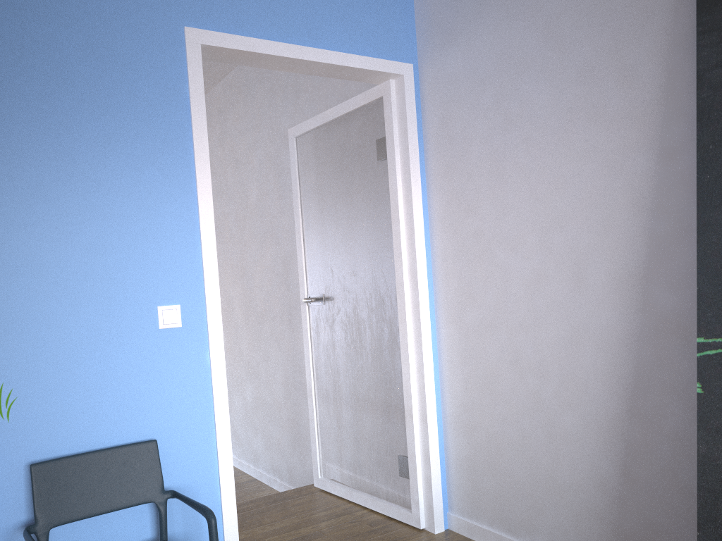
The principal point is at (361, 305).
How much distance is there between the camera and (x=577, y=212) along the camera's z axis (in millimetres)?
2166

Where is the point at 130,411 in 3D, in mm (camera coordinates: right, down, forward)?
(-792, 367, 2141)

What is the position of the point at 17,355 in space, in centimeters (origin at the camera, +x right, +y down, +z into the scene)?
(-108, 16, 196)

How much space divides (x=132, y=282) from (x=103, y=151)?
45cm

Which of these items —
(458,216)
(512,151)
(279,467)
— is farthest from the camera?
(279,467)

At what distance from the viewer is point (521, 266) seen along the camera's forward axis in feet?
7.87

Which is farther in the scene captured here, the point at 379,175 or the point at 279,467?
the point at 279,467

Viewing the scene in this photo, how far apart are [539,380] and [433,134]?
1180 mm

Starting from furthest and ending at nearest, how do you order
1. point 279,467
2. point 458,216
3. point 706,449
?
1. point 279,467
2. point 458,216
3. point 706,449

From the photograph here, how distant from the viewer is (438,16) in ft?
8.84

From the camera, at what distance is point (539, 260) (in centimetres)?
232

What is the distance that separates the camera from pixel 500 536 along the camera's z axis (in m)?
2.59

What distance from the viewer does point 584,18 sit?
2.09 m

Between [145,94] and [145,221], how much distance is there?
448 millimetres

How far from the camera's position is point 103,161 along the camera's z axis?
2107 mm

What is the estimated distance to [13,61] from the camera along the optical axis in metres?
1.97

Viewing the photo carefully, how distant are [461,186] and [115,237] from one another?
1.40 m

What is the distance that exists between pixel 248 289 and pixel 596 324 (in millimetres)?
3073

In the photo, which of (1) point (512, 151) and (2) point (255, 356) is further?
(2) point (255, 356)

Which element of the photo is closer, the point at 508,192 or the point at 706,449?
the point at 706,449

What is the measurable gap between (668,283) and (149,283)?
170 centimetres

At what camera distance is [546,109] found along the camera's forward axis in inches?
88.3

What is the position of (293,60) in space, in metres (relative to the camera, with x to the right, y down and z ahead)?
(-0.27, -0.98, 2.52)
